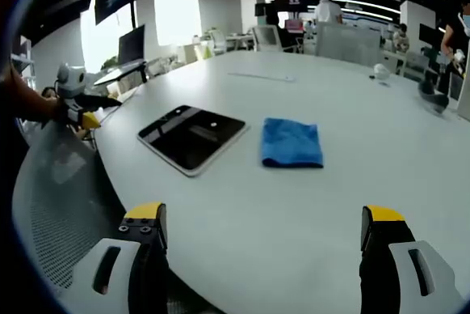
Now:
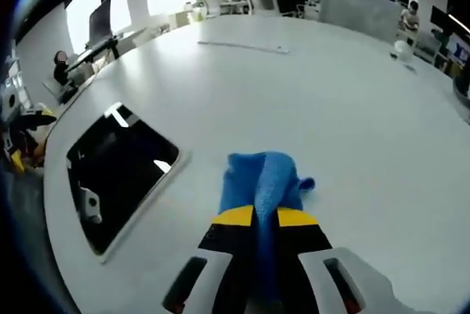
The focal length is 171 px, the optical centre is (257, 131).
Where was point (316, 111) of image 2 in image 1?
[311, 108]
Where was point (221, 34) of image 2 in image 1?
[243, 68]
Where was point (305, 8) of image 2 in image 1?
[304, 41]
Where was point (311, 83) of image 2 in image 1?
[308, 97]
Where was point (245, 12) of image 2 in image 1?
[250, 47]
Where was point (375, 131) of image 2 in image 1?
[345, 115]
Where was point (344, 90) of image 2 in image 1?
[328, 99]
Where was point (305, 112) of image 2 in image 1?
[306, 109]
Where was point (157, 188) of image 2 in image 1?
[236, 137]
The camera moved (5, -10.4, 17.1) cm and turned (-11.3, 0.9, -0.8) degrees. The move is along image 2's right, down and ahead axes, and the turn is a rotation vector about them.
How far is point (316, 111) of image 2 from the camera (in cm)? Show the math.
Match in image 1: (311, 108)
Lens distortion: small
Without the rotation = (311, 108) rotated by (11.3, -0.9, 0.8) degrees = (311, 73)
Shift in y = 73 - 111 = -38 px
Pixels from centre = 73 - 131 = -58 px
Depth = (focal length * move down - pixels from centre * move ahead) / shift = (171 * (-10.4) - (-58) * 17.1) / (-38) = (-1778.4 - (-991.8)) / (-38) = -786.6 / (-38) = 20.7 cm
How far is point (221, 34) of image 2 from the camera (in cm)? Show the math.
Match in image 1: (243, 68)
Lens distortion: too large to triangulate
Depth ~ 51.7 cm
